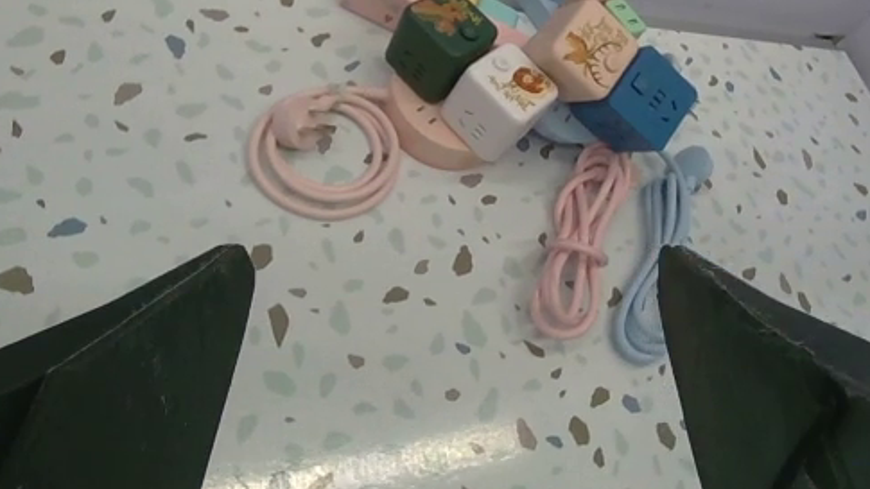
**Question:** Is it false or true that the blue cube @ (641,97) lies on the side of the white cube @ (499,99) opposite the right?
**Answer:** False

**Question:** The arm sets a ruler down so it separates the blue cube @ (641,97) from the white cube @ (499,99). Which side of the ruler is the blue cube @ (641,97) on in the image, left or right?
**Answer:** Right

